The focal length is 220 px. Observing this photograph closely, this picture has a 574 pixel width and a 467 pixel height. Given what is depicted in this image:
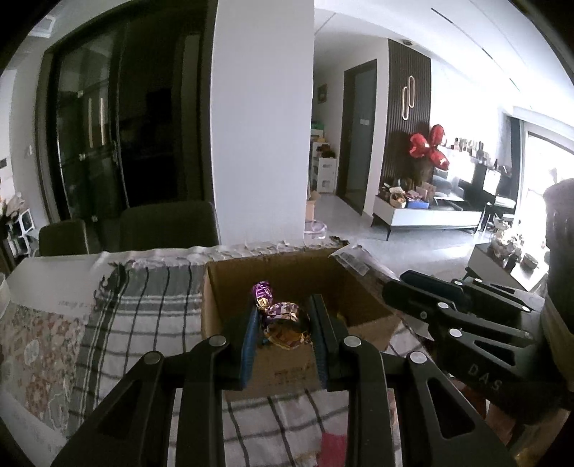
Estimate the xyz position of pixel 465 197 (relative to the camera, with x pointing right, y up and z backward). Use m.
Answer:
(2.789, 0.716, -2.492)

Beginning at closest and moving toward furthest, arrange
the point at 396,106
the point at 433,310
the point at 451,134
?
the point at 433,310
the point at 396,106
the point at 451,134

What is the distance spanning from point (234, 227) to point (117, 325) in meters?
1.125

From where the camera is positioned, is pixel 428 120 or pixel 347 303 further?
pixel 428 120

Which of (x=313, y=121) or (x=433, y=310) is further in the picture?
(x=313, y=121)

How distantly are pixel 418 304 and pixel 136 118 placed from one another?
5.484ft

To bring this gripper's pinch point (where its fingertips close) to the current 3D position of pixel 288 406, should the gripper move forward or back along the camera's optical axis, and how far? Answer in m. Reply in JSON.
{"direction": "forward", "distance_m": 0.120}

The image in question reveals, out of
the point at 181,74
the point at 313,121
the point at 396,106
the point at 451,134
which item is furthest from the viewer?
the point at 313,121

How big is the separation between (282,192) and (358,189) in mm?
1870

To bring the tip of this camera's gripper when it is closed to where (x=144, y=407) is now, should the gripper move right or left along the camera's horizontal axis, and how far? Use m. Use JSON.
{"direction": "left", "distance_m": 0.043}

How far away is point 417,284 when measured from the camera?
139 millimetres

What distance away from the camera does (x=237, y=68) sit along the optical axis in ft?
3.056

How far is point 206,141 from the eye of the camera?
44.03 inches

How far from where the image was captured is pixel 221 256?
577 mm

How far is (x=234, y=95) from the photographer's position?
1.016m

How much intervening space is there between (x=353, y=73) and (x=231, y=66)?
2.464 meters

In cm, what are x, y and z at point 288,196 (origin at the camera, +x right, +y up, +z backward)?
(2.4, 30.5, -139.6)

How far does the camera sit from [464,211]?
2236mm

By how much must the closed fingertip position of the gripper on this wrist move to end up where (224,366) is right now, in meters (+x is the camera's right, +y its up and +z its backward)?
(-0.022, -0.010, 0.061)

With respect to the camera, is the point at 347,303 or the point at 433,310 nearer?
the point at 433,310

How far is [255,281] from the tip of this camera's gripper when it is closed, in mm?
195

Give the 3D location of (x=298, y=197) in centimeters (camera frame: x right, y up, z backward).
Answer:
(9.2, 30.5, -141.4)

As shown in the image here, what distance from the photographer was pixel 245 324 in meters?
0.094

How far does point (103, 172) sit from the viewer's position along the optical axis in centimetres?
112.6

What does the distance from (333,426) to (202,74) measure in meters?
1.482

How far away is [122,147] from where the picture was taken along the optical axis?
1.099m

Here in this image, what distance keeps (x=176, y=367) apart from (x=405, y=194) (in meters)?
2.452
